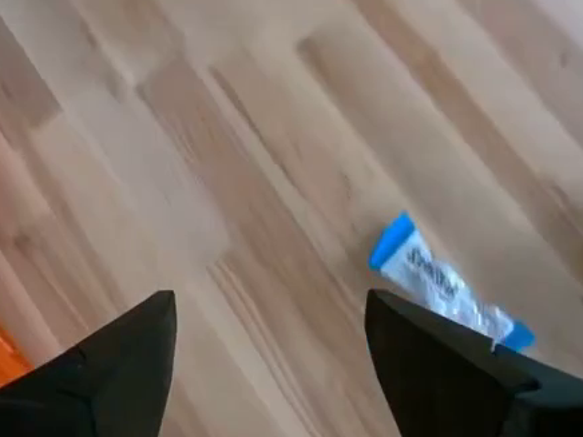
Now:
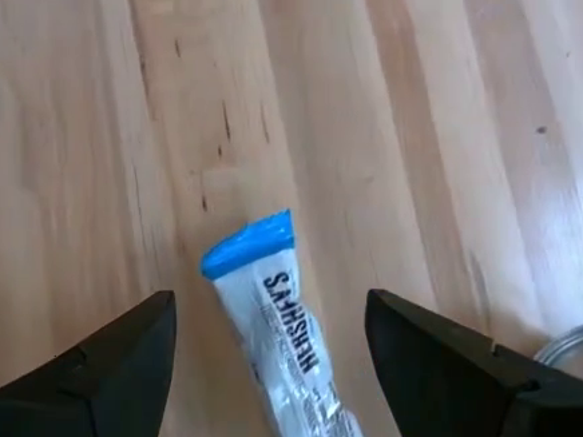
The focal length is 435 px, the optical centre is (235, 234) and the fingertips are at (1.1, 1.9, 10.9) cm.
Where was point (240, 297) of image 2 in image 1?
[398, 272]
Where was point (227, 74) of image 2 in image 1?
[331, 148]
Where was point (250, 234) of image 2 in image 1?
[388, 234]
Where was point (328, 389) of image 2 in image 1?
[471, 299]
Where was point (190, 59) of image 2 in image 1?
[306, 150]
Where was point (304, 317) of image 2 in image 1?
[439, 268]
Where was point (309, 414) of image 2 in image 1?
[464, 317]
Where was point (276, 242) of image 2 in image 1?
[404, 232]
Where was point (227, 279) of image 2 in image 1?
[387, 265]
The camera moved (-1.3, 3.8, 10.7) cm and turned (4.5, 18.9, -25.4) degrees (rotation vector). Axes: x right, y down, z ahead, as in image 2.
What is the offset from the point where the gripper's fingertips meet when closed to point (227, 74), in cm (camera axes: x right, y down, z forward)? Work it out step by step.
Match in image 1: (331, 148)
Lens distortion: small
Corrected for the turn = (331, 148) rotated by (-4.5, -18.9, 25.4) degrees = (209, 201)
Shift in y = 201 - 74 = 127 px
Pixels from centre = 201 - 234 = -33 px
Depth = (focal length · move down - pixels from centre · move ahead) / shift = (435 · 3.8 - (-33) · 10.7) / 127 = (1653 - (-353.1)) / 127 = 2006.1 / 127 = 15.8 cm
Right of the camera = (x - centre x) · depth / focal length = (227 - 235) · 15.8 / 435 = -0.3 cm
Down from the camera = (y - centre y) · depth / focal length = (74 - 234) · 15.8 / 435 = -5.8 cm
Offset = (right, down, depth) - fingertips = (-0.3, -5.8, 15.8) - (1.1, 1.9, 10.9) = (-1.4, -7.7, 4.9) cm
Between the fingers? no
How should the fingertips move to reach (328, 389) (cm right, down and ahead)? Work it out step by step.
Match in image 1: (471, 299)
Lens distortion: small
Corrected for the turn = (471, 299) rotated by (-4.5, -18.9, 25.4) degrees = (263, 384)
Shift in x = 263 - 328 = -65 px
Pixels from centre = 263 - 235 = 28 px
Depth = (focal length · move right - pixels from centre · move ahead) / shift = (435 · (-1.3) - 28 · 10.7) / (-65) = (-565.5 - 299.6) / (-65) = -865.1 / (-65) = 13.3 cm
Right of the camera = (x - centre x) · depth / focal length = (328 - 235) · 13.3 / 435 = 2.8 cm
Down from the camera = (y - centre y) · depth / focal length = (389 - 234) · 13.3 / 435 = 4.7 cm
Offset = (right, down, depth) - fingertips = (2.8, 4.7, 13.3) - (1.1, 1.9, 10.9) = (1.7, 2.8, 2.4) cm
Between the fingers? no
